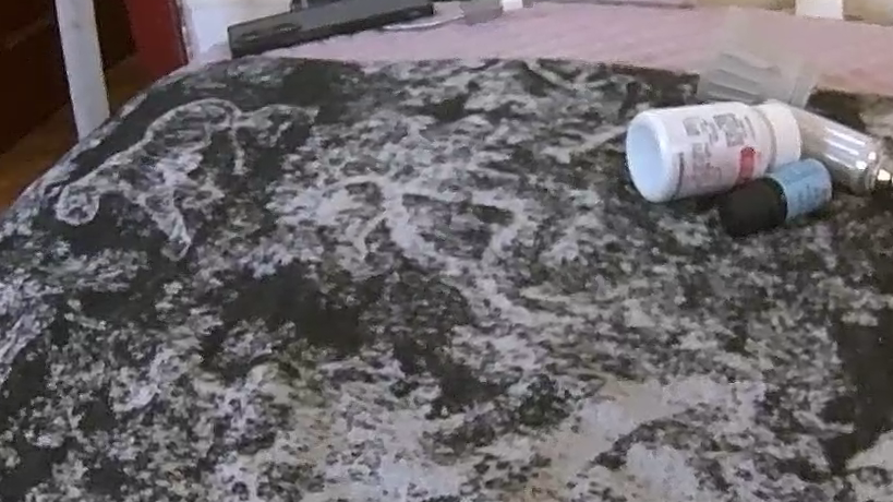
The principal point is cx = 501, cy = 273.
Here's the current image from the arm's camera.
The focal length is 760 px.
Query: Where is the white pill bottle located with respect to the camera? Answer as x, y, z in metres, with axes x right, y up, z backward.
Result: (0.090, 0.058, -0.332)
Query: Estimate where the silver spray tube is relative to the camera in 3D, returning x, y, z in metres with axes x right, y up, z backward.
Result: (0.172, 0.059, -0.335)
